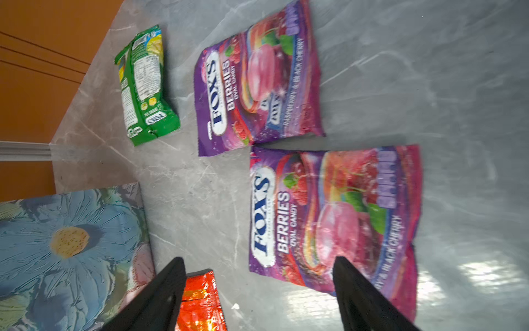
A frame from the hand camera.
What's the z-distance of the green packet near <143, 86> from the camera? Report lengths in m. Roughly is fine. 0.29
lateral delta fingertips to the green packet near <143, 86>
Report lengths in m. Roughly is fine. Use signs: + is right. -0.18
